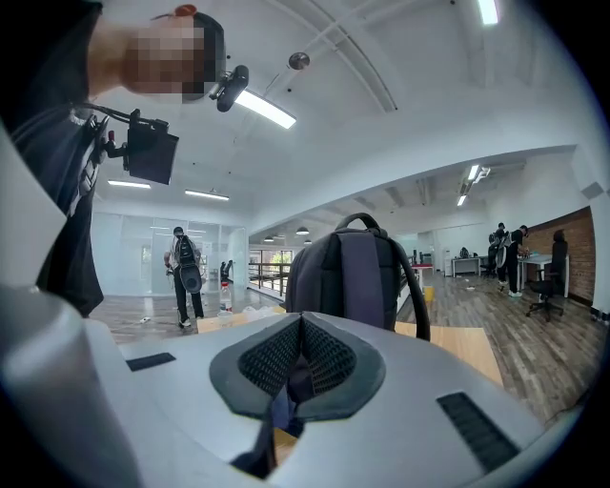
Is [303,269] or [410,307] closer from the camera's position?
[303,269]

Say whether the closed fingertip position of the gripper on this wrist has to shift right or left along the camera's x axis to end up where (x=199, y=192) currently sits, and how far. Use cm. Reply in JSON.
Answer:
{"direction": "left", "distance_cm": 271.5}

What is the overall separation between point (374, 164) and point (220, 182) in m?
4.428

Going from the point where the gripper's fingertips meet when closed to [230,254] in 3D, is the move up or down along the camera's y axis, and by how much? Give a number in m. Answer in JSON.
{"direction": "down", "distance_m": 0.459}

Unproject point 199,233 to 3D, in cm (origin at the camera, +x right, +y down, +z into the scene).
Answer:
(-339.8, -25.7, 416.2)

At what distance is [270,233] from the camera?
5.635m

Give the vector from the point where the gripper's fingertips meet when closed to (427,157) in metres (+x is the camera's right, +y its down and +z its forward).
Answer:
(1.687, -1.189, 1.312)

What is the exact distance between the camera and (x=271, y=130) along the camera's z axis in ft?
8.078

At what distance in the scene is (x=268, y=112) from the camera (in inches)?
54.82

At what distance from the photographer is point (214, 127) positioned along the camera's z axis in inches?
84.79

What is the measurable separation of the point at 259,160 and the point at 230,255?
12.056 feet

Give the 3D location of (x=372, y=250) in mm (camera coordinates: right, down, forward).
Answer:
(108, 13, 212)

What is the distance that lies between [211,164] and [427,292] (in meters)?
6.279

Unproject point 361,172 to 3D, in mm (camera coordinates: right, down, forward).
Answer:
(986, -1172, 2188)

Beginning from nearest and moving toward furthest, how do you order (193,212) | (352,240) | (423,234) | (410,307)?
(352,240)
(410,307)
(193,212)
(423,234)

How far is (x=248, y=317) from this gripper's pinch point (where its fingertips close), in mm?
719

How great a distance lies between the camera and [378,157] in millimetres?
1953

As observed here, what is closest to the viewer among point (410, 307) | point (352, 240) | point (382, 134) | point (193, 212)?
point (352, 240)

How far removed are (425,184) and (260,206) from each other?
5.575m

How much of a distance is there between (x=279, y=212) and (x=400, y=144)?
310.2cm

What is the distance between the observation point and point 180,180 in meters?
3.541

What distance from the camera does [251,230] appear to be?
201.70 inches

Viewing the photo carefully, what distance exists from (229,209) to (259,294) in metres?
3.134

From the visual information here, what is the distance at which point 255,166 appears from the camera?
141.66 inches

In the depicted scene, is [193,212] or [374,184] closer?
[374,184]

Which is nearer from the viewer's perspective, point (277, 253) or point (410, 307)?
point (410, 307)

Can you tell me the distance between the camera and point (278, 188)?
388.7 cm
